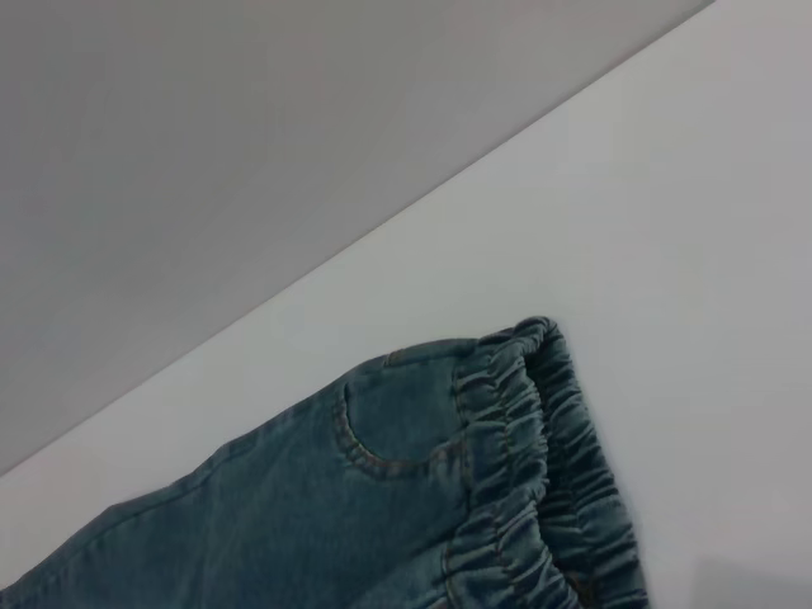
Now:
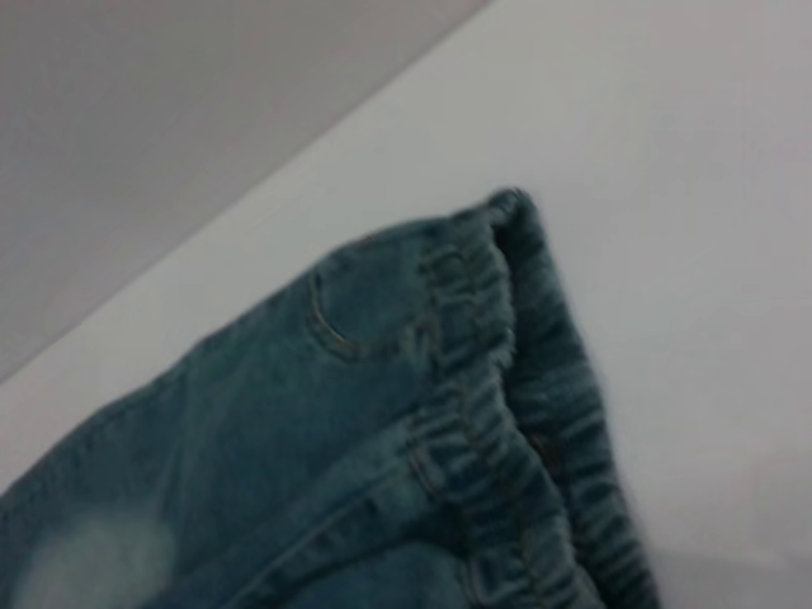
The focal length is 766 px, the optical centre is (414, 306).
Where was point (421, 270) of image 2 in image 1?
[452, 393]
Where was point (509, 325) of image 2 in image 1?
[542, 456]
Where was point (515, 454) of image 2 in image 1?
[553, 592]
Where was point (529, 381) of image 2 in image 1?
[563, 513]
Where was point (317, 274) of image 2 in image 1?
[346, 388]
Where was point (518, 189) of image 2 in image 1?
[546, 319]
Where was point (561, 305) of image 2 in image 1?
[591, 436]
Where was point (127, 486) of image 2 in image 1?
[144, 591]
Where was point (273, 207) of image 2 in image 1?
[299, 313]
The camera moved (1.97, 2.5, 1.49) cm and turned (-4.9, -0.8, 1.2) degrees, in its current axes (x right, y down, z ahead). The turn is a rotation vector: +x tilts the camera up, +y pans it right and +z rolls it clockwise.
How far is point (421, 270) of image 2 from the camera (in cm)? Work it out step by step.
In image 1: (452, 393)
Lens distortion: small
Without the rotation = (452, 393) rotated by (4.9, 0.8, -1.2) degrees = (464, 326)
Parallax in y = 326 - 270 = 56 px
Pixels from centre = 326 - 306 = 20 px
Depth = (focal length · move down - pixels from centre · move ahead) / parallax = (766 · 2.5 - 20 · 1.49) / 56 = (1915 - 29.8) / 56 = 1885.2 / 56 = 33.7 cm
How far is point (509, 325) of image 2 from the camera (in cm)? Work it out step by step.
In image 1: (542, 456)
Lens distortion: small
Without the rotation = (542, 456) rotated by (4.9, 0.8, -1.2) degrees = (554, 386)
Parallax in y = 386 - 325 = 61 px
Pixels from centre = 386 - 306 = 80 px
Depth = (focal length · move down - pixels from centre · move ahead) / parallax = (766 · 2.5 - 80 · 1.49) / 61 = (1915 - 119.2) / 61 = 1795.8 / 61 = 29.4 cm
